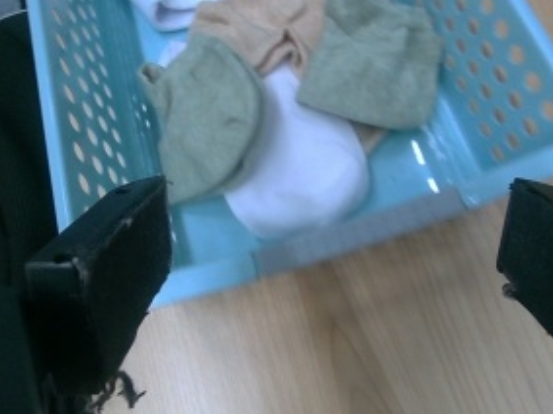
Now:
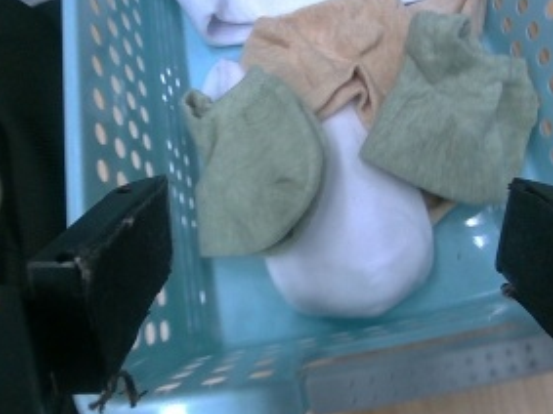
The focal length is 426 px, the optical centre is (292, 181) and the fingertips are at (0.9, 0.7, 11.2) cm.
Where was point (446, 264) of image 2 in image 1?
[383, 187]
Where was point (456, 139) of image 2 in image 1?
[373, 76]
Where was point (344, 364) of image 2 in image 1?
[292, 245]
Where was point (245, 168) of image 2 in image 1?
[197, 118]
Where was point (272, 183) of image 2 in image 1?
[221, 125]
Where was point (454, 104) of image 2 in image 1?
[369, 48]
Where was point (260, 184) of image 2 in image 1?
[212, 128]
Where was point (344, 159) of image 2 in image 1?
[284, 105]
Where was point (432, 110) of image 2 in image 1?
[351, 55]
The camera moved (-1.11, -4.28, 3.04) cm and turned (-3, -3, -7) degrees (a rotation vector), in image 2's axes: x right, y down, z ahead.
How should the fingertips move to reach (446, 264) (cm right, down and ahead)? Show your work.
In image 1: (383, 187)
Lens distortion: small
Corrected for the turn = (383, 187) rotated by (3, 3, 7) degrees = (406, 177)
Parallax in y = 177 − 264 = -87 px
Pixels from centre = 177 − 181 = -4 px
Depth = (focal length × move down − pixels from centre × move ahead) / parallax = (426 × (-4.28) − (-4) × 3.04) / (-87) = (-1823.28 − (-12.16)) / (-87) = -1811.12 / (-87) = 20.8 cm
Right of the camera = (x − centre x) × depth / focal length = (446 − 292) × 20.8 / 426 = 7.5 cm
Down from the camera = (y − centre y) × depth / focal length = (264 − 181) × 20.8 / 426 = 4.1 cm
From the fingertips = (right, down, depth) − fingertips = (7.5, 4.1, 20.8) − (0.9, 0.7, 11.2) = (6.6, 3.4, 9.6) cm
Would the fingertips close on that exact spot? no
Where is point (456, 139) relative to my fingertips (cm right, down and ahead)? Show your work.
In image 1: (373, 76)
Lens distortion: small
Corrected for the turn = (373, 76) rotated by (3, 3, 7) degrees = (412, 63)
Parallax in y = 63 − 139 = -76 px
Pixels from centre = 63 − 181 = -118 px
Depth = (focal length × move down − pixels from centre × move ahead) / parallax = (426 × (-4.28) − (-118) × 3.04) / (-76) = (-1823.28 − (-358.72)) / (-76) = -1464.56 / (-76) = 19.3 cm
Right of the camera = (x − centre x) × depth / focal length = (456 − 292) × 19.3 / 426 = 7.4 cm
Down from the camera = (y − centre y) × depth / focal length = (139 − 181) × 19.3 / 426 = -1.9 cm
From the fingertips = (right, down, depth) − fingertips = (7.4, -1.9, 19.3) − (0.9, 0.7, 11.2) = (6.5, -2.6, 8.1) cm
Would the fingertips close on that exact spot? no
